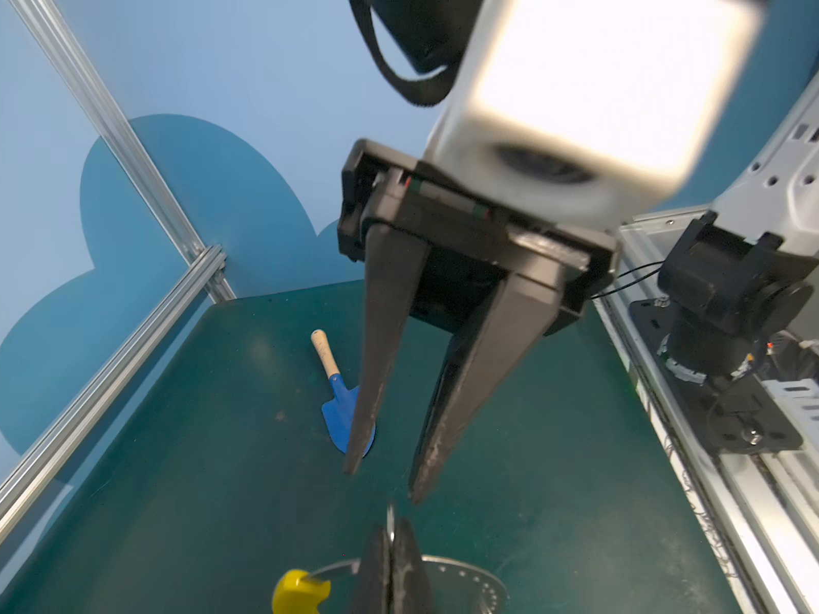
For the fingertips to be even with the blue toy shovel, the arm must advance 289 millimeters.
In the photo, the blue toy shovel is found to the left of the gripper.
